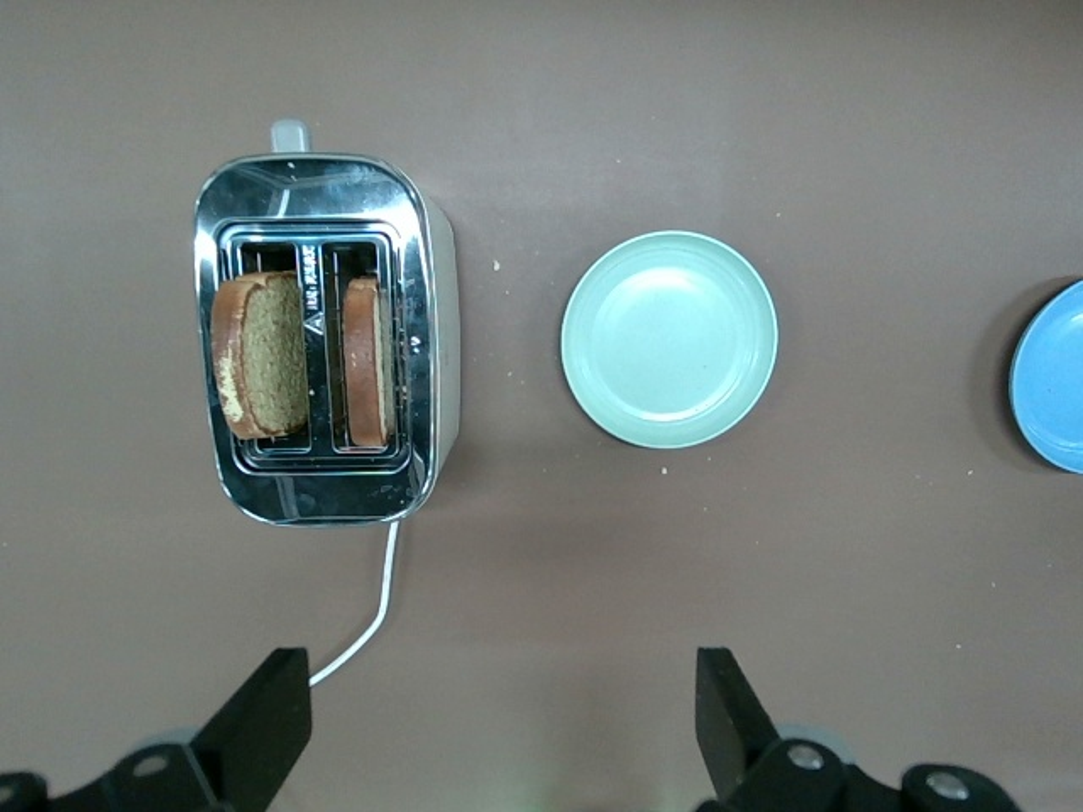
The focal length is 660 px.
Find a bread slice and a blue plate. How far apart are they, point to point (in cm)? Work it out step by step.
Bread slice: pixel (258, 337), depth ≈ 40.2 cm
Blue plate: pixel (1046, 367), depth ≈ 63.0 cm
Gap in the image plane ≈ 66.2 cm
Depth gap = 63.0 - 40.2 = 22.8 cm
Distance = √(gap in the image plane² + depth gap²) = √(66.2² + 22.8²) = 70.0 cm
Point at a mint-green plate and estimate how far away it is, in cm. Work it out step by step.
Position in the image: (670, 325)
Opposite edges: (562, 340), (777, 340)
Size in the image = 777 - 562 = 215 px
Real size ≈ 19.7 cm
Depth = focal length × real size / size in the image = 660 × 19.7 / 215 = 60.5 cm
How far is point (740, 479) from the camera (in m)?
0.65
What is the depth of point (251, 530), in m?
0.64
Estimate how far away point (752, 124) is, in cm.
58.6
